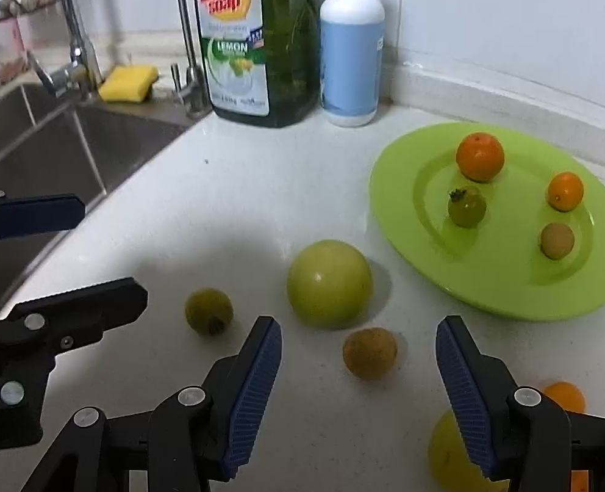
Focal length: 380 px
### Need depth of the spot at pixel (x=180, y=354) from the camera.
about 21.3 cm

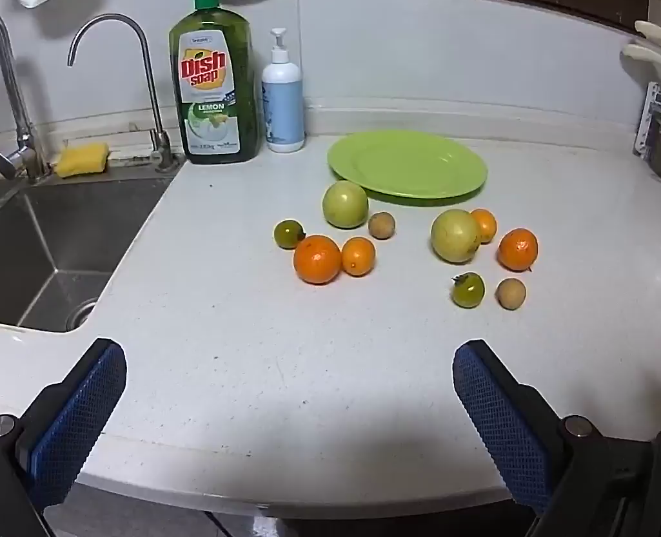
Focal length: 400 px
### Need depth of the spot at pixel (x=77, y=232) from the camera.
about 61.4 cm

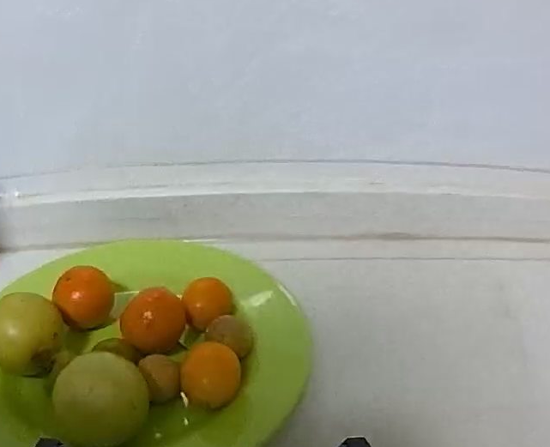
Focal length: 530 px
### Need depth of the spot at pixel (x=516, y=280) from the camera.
about 39.6 cm

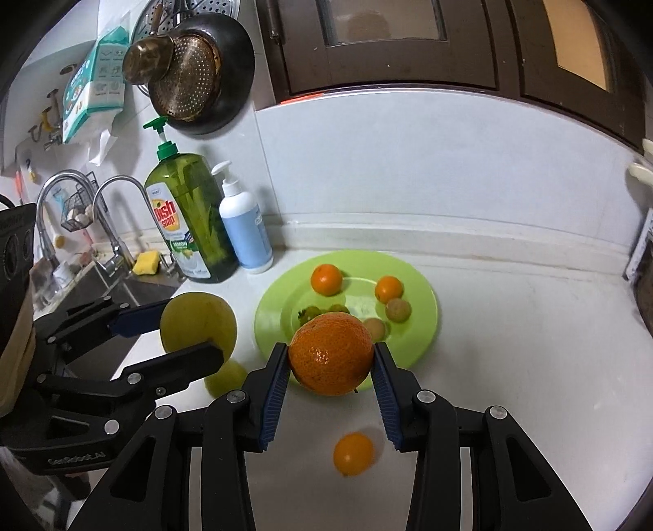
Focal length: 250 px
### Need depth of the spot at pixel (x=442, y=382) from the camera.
about 22.1 cm

